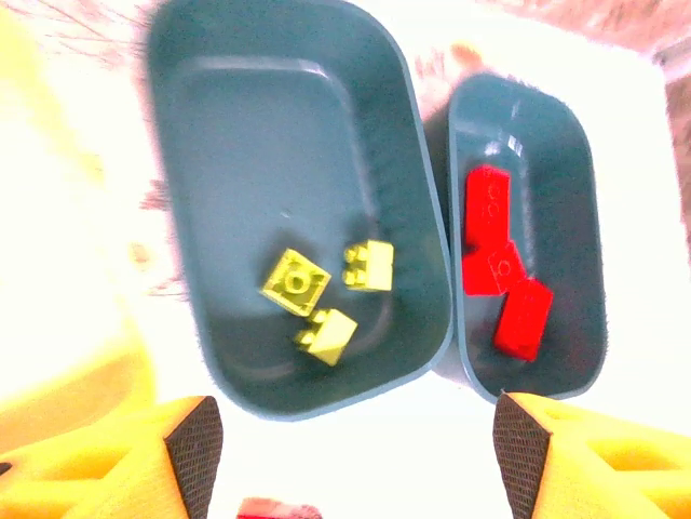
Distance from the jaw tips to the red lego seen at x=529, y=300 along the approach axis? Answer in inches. 9.5
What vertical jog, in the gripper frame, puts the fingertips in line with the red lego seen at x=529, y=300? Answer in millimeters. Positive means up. -117
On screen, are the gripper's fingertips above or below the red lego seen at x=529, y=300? below
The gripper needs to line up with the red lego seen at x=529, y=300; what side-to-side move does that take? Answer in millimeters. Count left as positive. -153
